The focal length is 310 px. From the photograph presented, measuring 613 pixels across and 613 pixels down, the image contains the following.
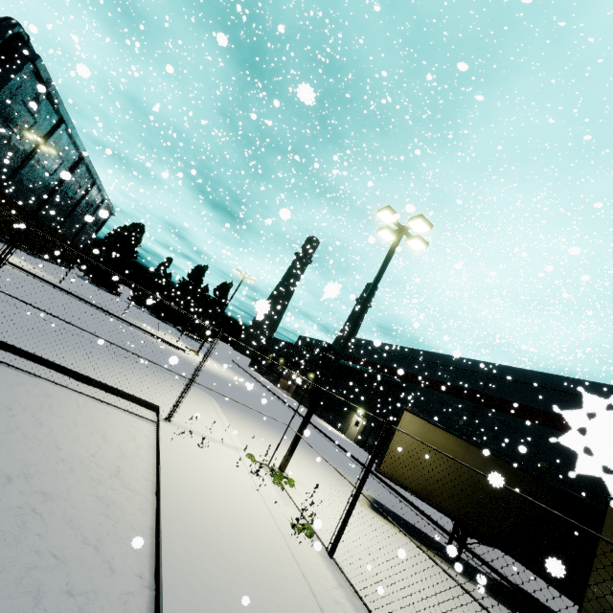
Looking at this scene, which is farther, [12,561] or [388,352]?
[388,352]

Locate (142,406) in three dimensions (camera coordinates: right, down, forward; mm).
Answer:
(-5024, 3062, 9375)

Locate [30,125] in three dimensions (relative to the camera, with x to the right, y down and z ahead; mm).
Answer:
(-28244, -18454, 31328)

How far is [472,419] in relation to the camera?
903 inches

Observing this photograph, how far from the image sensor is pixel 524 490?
10.4 metres

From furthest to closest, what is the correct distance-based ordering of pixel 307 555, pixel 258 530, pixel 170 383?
pixel 170 383
pixel 307 555
pixel 258 530

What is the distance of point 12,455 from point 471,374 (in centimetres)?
2725

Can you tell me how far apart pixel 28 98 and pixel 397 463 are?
3969cm

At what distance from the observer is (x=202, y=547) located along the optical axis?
4.48 m

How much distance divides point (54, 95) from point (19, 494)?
40.6 meters

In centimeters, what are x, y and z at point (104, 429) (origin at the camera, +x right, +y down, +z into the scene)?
(-438, 267, 666)

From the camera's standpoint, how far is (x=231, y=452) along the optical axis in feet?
29.5

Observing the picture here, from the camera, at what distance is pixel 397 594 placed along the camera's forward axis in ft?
21.4

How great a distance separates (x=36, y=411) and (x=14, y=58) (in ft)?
115

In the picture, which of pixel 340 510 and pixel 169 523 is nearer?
pixel 169 523

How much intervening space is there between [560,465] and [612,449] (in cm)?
2389

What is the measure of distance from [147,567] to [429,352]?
2886cm

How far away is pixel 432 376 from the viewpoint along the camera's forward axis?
27828mm

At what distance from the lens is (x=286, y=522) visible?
6984mm

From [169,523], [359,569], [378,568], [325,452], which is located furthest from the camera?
[325,452]

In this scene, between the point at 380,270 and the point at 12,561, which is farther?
the point at 380,270

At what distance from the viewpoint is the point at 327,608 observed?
4.57m

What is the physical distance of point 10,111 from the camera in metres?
27.8
